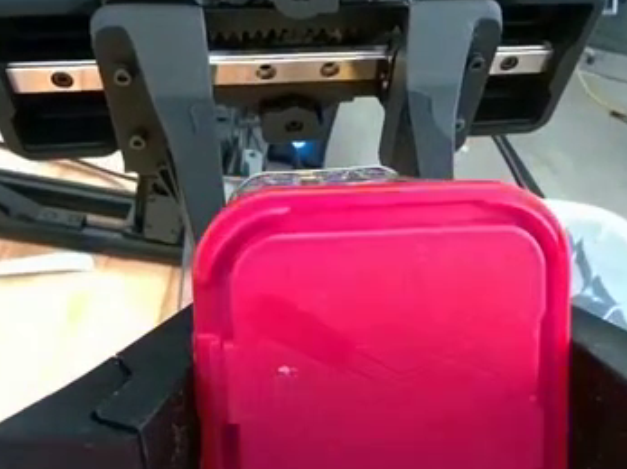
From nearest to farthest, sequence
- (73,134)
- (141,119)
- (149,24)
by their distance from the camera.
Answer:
(149,24) → (141,119) → (73,134)

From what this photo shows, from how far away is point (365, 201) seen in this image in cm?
7.2

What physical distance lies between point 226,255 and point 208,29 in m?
0.12

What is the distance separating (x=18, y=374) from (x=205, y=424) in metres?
0.38

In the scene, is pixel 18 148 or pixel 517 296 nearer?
pixel 517 296

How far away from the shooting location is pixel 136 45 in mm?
147

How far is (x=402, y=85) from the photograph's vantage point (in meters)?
0.16

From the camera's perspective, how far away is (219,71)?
0.18m

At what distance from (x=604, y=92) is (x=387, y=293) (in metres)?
4.90

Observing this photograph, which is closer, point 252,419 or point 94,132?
point 252,419

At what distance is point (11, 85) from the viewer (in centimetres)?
17.1

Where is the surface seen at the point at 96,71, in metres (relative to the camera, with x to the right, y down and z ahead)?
(-0.063, -0.048, 0.171)

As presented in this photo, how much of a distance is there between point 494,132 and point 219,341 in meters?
0.17

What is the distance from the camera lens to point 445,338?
0.07 m

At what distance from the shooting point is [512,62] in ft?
0.64

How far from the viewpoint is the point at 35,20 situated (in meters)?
0.17

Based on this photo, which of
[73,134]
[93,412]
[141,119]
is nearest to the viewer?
[93,412]

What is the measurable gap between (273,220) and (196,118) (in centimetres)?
8.3

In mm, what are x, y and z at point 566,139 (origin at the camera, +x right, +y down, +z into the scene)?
(1549, -582, 3547)

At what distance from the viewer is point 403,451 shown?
7.5cm

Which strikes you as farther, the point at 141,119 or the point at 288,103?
the point at 288,103

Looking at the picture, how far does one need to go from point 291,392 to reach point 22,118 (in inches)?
5.92

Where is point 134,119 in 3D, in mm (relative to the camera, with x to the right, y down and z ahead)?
(-52, -34, 172)
